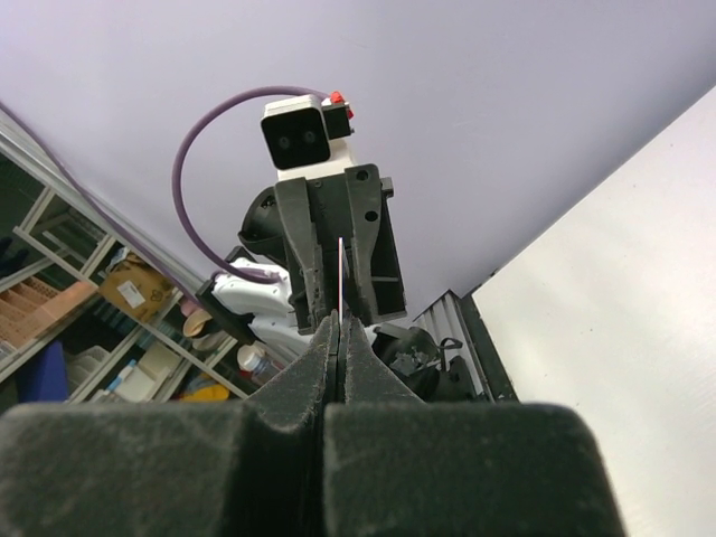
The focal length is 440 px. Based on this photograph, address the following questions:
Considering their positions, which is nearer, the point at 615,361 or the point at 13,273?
the point at 615,361

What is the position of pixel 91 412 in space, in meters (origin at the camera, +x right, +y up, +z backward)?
(-0.022, -0.011, -0.035)

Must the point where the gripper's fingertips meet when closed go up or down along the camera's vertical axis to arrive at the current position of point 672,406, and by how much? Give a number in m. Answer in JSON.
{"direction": "down", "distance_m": 0.091}

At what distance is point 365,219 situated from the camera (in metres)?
0.262

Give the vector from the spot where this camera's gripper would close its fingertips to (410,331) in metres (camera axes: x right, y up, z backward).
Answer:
(0.062, -0.050, -0.356)

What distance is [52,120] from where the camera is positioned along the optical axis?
0.697 m

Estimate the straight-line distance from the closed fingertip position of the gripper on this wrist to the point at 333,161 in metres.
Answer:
0.191

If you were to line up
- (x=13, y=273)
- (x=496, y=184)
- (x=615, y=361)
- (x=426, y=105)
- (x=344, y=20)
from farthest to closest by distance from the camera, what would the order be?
(x=13, y=273) > (x=496, y=184) > (x=426, y=105) > (x=344, y=20) > (x=615, y=361)

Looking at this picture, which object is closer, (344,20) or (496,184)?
(344,20)

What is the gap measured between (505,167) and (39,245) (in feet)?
8.326

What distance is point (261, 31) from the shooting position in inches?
25.06

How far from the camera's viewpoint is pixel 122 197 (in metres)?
0.747

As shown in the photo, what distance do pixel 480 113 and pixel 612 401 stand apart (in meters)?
0.458

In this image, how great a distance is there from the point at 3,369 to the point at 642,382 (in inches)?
95.40

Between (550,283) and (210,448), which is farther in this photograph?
(550,283)

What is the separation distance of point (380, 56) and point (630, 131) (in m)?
0.404

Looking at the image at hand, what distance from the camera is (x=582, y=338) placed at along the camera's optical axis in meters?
0.480

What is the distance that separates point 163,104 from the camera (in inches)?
26.83

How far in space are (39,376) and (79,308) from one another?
0.437 meters

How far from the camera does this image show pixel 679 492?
310mm

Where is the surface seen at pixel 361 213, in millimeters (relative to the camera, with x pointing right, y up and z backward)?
(1, 35, -264)

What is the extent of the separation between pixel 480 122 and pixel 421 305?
1.112ft

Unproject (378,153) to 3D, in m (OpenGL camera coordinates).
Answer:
(0.028, 0.188, -0.706)

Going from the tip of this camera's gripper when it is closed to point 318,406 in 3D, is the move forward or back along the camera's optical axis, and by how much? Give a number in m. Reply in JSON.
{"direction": "back", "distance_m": 0.072}

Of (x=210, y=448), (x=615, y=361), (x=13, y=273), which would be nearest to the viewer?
(x=210, y=448)

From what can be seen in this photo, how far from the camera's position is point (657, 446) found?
0.343 metres

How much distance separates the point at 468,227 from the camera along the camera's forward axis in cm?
75.3
